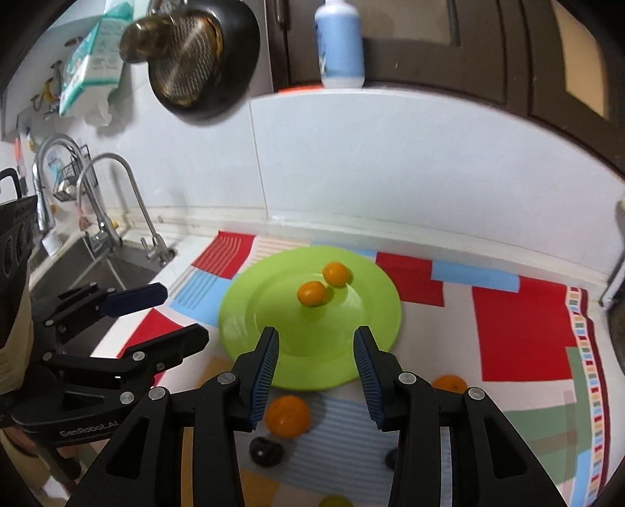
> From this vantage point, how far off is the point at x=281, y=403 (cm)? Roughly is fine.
18
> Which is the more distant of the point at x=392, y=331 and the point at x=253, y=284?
point at x=253, y=284
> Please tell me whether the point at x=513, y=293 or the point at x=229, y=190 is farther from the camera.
point at x=229, y=190
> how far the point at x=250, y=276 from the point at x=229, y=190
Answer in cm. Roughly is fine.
17
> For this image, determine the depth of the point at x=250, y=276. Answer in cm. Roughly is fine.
33
